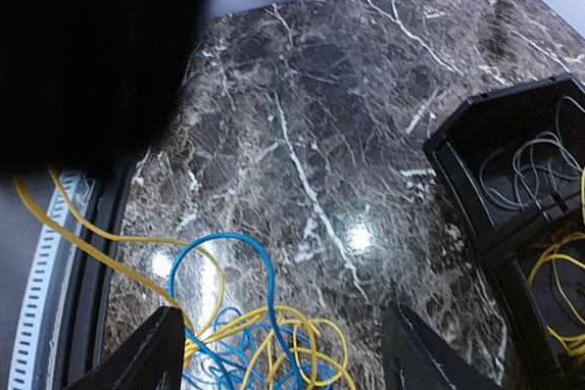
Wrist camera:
With the least rotation, the arm should get the black three-compartment tray at (496, 122) off the edge of the image. Should the camera yaw left or right? Format: JSON
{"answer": "left"}
To push the black three-compartment tray at (496, 122) off the farther of the photo's left and right edges, which side of it do I poke, right or left? Format: JSON
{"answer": "right"}
